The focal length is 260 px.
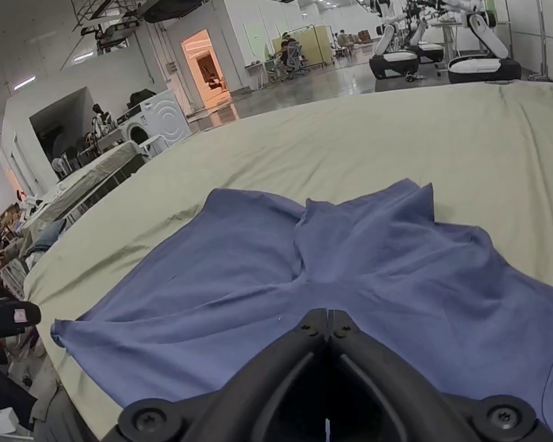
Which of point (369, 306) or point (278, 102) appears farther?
point (278, 102)

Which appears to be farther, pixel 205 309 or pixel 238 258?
pixel 238 258

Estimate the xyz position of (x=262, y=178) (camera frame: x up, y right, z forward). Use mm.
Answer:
(86, -31, 525)

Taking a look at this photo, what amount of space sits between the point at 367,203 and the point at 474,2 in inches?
92.30

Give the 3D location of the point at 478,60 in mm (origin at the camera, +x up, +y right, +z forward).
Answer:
(1413, 1702, 1464)

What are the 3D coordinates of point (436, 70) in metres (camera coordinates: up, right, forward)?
(2.254, 2.290, 2.860)

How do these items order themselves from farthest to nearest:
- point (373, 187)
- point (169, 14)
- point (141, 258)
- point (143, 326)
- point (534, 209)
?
point (169, 14), point (141, 258), point (373, 187), point (143, 326), point (534, 209)

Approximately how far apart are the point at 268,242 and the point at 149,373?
0.219m

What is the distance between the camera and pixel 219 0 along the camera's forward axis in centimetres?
537.5

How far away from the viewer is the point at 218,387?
0.201m

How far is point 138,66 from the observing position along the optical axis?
626.0 centimetres

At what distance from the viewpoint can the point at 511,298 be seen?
0.151 metres

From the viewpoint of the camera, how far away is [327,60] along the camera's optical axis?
22.484ft

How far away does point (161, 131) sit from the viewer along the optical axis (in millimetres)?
2656

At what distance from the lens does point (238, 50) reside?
20.513ft

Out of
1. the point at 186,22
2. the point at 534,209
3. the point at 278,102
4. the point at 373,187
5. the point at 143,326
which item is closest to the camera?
the point at 534,209

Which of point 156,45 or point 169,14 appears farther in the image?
point 156,45

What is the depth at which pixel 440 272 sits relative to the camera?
0.200 meters

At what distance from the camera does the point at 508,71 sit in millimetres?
1296

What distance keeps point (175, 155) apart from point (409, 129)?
0.945m

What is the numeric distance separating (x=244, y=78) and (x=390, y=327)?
786.8 centimetres

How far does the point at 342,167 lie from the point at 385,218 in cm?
19.5

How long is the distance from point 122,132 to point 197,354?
326.2 cm
